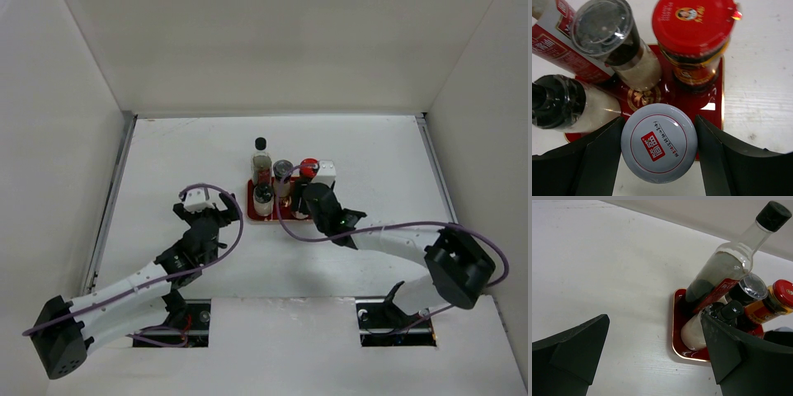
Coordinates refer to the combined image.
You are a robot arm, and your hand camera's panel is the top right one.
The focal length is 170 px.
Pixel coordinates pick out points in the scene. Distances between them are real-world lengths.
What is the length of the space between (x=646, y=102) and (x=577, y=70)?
4.17 inches

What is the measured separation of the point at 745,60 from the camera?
9.80 inches

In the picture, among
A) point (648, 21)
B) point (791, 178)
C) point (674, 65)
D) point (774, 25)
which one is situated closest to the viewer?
point (791, 178)

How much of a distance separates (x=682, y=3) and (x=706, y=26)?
2.9 centimetres

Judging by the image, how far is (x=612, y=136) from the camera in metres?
0.113

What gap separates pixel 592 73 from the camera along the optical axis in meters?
0.226

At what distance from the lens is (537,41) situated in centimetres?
14.9

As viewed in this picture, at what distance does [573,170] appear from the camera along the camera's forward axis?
0.067 m

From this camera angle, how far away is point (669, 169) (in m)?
0.126

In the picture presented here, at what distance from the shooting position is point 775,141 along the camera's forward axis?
0.217m

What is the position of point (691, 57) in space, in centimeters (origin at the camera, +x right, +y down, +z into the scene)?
(2.3, -3.2, 13.1)

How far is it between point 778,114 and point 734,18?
0.554 ft

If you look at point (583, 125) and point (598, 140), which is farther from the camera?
point (583, 125)

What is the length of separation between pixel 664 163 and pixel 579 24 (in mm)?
142

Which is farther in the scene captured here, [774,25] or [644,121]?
[774,25]

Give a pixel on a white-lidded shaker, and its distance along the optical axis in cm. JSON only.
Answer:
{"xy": [656, 143], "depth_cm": 13.1}

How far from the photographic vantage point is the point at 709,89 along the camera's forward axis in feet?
0.794

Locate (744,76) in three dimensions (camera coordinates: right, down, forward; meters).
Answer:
(0.121, -0.032, 0.244)
